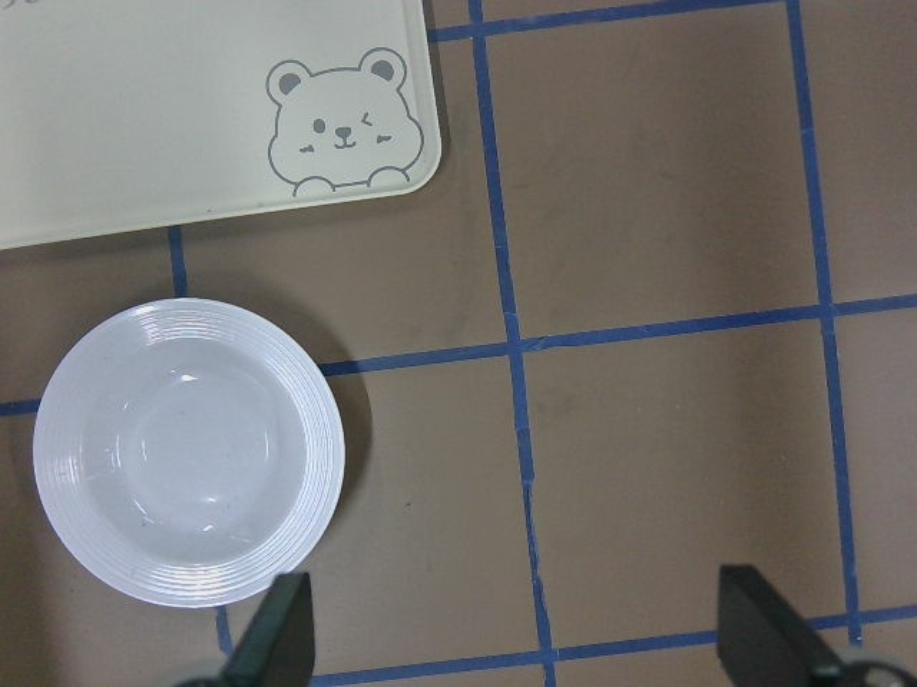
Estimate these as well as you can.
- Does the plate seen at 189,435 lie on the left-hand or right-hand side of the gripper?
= left
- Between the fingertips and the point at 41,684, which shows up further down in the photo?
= the point at 41,684
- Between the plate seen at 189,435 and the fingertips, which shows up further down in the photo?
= the fingertips
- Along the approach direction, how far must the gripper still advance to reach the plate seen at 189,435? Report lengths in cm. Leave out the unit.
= 33.6
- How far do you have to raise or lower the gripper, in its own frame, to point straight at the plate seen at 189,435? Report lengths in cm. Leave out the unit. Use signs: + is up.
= -4.9
